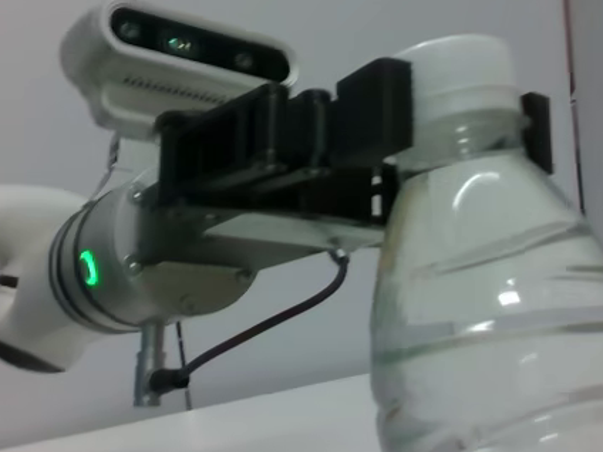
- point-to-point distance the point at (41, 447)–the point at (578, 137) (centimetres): 57
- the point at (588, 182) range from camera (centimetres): 84
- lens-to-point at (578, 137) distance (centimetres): 84
